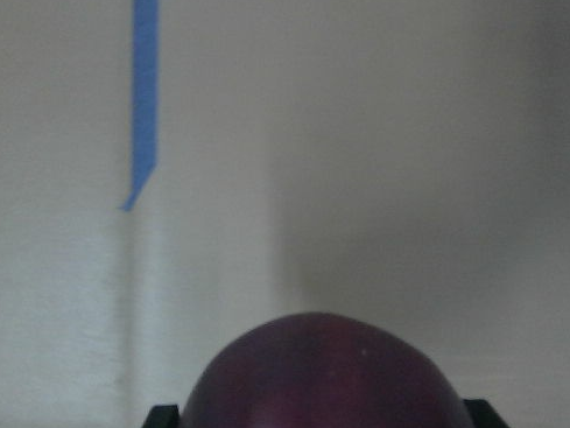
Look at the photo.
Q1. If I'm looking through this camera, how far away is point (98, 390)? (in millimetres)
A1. 219mm

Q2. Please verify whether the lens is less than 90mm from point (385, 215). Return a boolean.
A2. false

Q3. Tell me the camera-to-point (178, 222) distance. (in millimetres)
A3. 213mm

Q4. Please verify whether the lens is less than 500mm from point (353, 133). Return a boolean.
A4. true

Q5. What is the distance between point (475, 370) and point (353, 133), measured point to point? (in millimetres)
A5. 107mm

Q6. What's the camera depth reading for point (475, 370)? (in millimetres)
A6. 218mm

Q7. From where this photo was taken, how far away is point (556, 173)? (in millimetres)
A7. 210mm

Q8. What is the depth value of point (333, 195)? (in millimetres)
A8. 211mm

